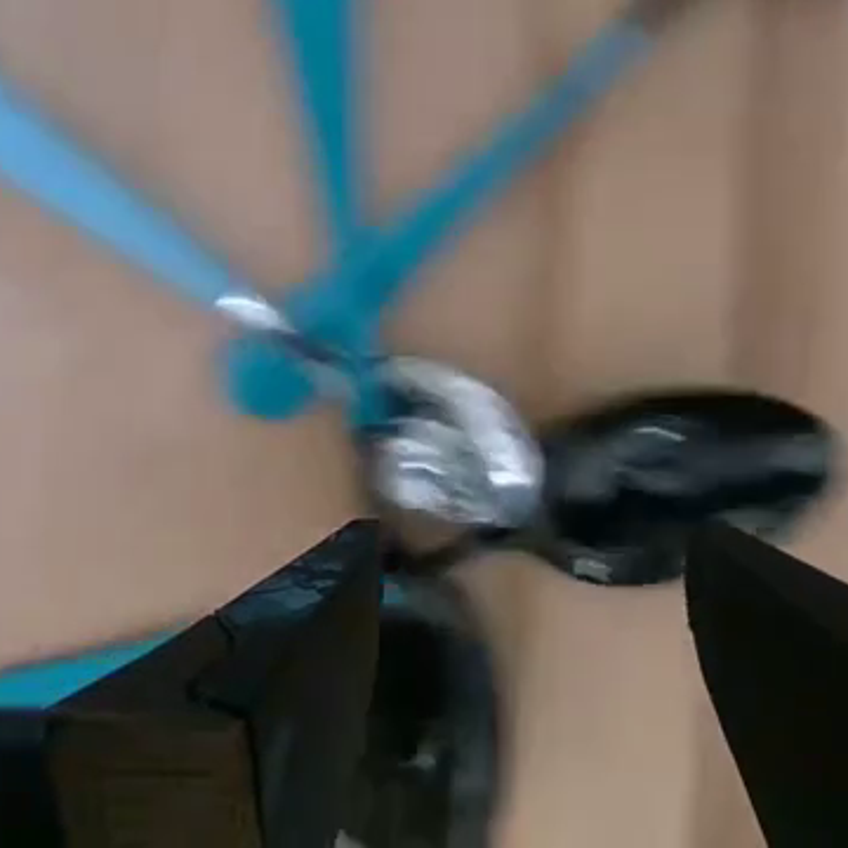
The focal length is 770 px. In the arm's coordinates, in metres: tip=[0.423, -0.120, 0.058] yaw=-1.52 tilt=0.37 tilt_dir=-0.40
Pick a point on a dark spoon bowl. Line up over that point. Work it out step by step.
Dark spoon bowl: pixel (679, 474)
Spot straight below the gripper: (474, 523)
Offset right in the image ≈ 0.039 m
Offset up in the image ≈ 0.010 m
Image right, in the arm's axes = (cos(yaw), sin(yaw)) = (cos(-1.52), sin(-1.52)) = (0.051, -0.999)
Image up, in the arm's axes = (-sin(yaw), cos(yaw)) = (0.999, 0.051)
Move = offset right × image right + offset up × image up = 0.039 × (0.051, -0.999) + 0.010 × (0.999, 0.051) = (0.012, -0.038) m
Target = tip + move = (0.423, -0.120) + (0.012, -0.038) = (0.435, -0.158) m
Length of the move = √(0.012² + (-0.038)²) = 0.040 m
Lined up before the move (within 0.02 m)? 0.040 ≥ 0.02, so no
